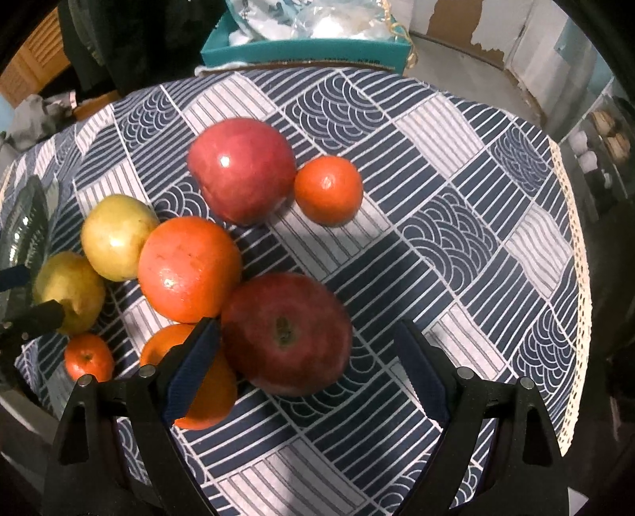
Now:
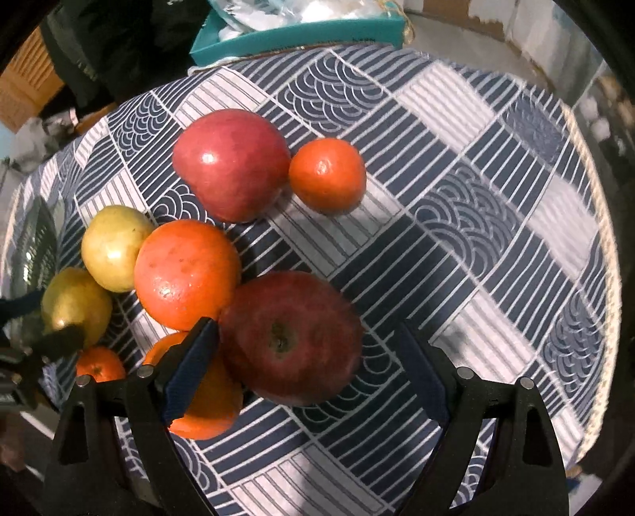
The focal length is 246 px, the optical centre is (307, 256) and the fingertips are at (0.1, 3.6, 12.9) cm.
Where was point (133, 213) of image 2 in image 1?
[139, 205]
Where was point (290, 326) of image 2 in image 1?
[294, 321]
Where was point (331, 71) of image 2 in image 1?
[338, 91]
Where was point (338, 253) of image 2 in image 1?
[331, 261]
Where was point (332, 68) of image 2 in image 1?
[339, 89]
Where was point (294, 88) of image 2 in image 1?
[302, 103]
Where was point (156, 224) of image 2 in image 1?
[158, 218]
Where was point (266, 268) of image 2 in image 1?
[264, 269]
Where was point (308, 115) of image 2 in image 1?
[313, 131]
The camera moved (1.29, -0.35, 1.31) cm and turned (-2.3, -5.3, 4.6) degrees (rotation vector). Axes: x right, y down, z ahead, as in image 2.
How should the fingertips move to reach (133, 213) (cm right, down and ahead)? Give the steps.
Match in image 1: (139, 205)
Lens distortion: too large to triangulate
Estimated depth ≈ 13.8 cm
Right of the camera ≈ -12.1 cm
Down from the camera ≈ -3.0 cm
From the fingertips = (right, down, depth) − fingertips = (-12.1, -3.0, 13.8) − (0.1, 3.6, 12.9) = (-12.2, -6.6, 0.9) cm
Between the fingers? no
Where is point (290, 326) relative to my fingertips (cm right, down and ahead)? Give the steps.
Match in image 1: (294, 321)
Lens distortion: small
With the camera's turn undone = (294, 321) rotated by (2.3, 5.3, -4.6) degrees = (322, 310)
Shift in x = 322 − 290 = 32 px
Pixels from centre = 322 − 307 = 15 px
Depth = (focal length × move right − pixels from centre × move ahead) ÷ shift = (246 × 1.29 − 15 × 1.31) ÷ 32 = (317.34 − 19.65) ÷ 32 = 297.69 ÷ 32 = 9.3 cm
Right of the camera = (x − centre x) × depth ÷ focal length = (290 − 307) × 9.3 ÷ 246 = -0.6 cm
Down from the camera = (y − centre y) × depth ÷ focal length = (326 − 256) × 9.3 ÷ 246 = 2.6 cm
From the fingertips = (right, down, depth) − fingertips = (-0.6, 2.6, 9.3) − (0.1, 3.6, 12.9) = (-0.7, -1.0, -3.6) cm
Between the fingers? no
